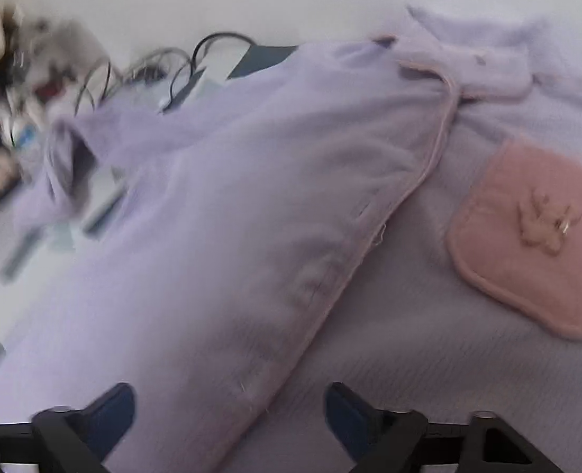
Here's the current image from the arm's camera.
How much further from the camera does pixel (136, 199) appear to be than pixel (252, 432)?

19.4 cm.

I want to know how far the pink pocket located at (545, 239) is from the camera.

20.6 cm.

Say which is nearer to the lens: pixel (429, 237) or pixel (149, 202).

Pixel (429, 237).

How far back from the lens is pixel (218, 76)?

57.7 cm.

which of pixel (2, 296) and pixel (547, 217) does the camera see from farther away

Pixel (2, 296).

Estimate, in the real 3D scene, the distance from pixel (149, 202) to the pink pocket located at (545, 239).

34.1 cm.

how far pixel (2, 296) from pixel (218, 76)

44.1 cm.

